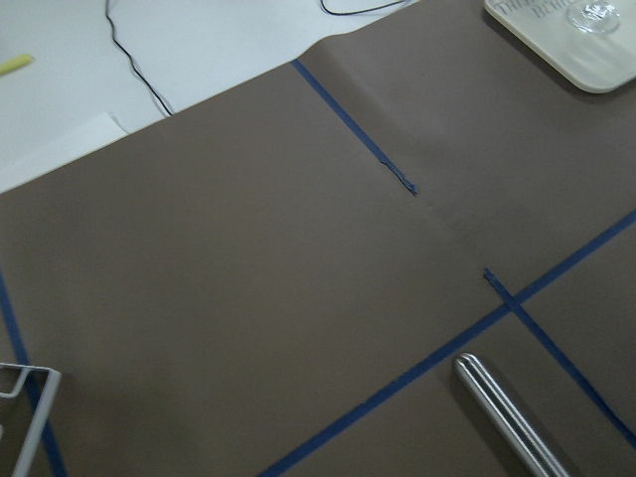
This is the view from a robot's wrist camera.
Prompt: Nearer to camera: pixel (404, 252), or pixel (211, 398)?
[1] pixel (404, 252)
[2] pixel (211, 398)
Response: [2]

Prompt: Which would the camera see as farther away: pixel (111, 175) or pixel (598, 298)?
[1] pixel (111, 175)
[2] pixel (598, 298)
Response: [1]

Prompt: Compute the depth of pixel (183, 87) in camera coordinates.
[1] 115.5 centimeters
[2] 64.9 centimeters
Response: [2]

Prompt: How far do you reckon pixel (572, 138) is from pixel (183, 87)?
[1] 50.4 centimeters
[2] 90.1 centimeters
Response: [1]

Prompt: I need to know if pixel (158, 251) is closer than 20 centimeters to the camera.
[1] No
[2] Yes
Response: [1]

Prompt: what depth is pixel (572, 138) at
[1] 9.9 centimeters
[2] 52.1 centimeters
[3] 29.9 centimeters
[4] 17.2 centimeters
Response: [2]

